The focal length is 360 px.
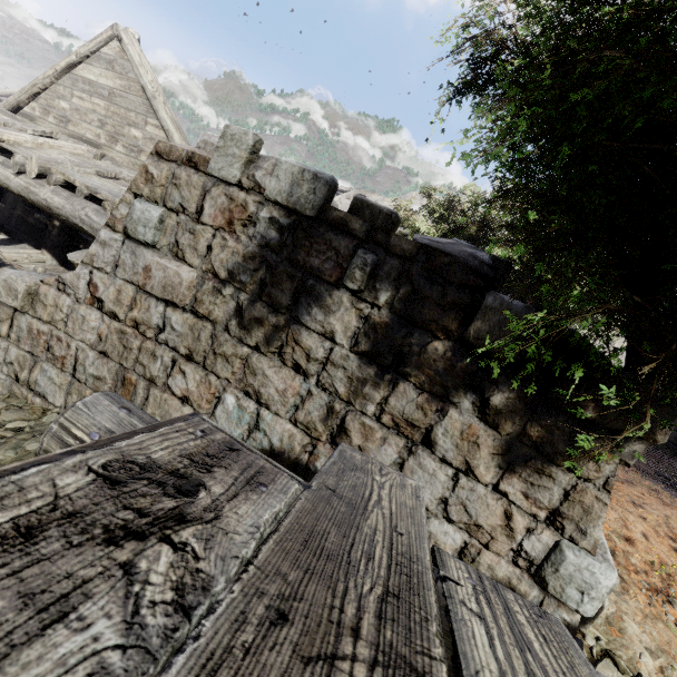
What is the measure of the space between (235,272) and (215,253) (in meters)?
0.27

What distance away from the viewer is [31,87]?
10.1 m

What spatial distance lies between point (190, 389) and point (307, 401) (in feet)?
3.95

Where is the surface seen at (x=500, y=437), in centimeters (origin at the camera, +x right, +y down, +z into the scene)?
(118, 72, 262)

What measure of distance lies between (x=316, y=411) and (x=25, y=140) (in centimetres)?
980

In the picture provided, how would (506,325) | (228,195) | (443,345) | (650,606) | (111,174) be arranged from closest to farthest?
1. (506,325)
2. (443,345)
3. (228,195)
4. (650,606)
5. (111,174)

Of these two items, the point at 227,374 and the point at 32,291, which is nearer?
the point at 227,374

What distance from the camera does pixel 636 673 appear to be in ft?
10.8

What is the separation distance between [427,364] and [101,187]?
737 centimetres

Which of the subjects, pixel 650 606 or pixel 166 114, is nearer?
pixel 650 606

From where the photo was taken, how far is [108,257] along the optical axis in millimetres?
3606

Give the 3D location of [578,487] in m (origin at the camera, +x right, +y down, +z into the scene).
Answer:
(1.66, 1.02, 2.48)

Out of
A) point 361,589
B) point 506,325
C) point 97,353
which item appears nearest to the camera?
point 361,589

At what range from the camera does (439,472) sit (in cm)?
279

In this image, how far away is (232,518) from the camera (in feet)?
2.90

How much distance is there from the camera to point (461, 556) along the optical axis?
2.78m

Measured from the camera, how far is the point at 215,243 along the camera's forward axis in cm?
324

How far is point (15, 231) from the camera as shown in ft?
33.1

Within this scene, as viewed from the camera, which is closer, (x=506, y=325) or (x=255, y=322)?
(x=506, y=325)

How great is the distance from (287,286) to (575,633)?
11.0ft

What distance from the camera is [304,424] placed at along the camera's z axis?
3.09 m

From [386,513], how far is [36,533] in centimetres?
105

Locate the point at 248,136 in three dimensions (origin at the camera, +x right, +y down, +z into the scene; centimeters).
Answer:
(-76, -173, 302)
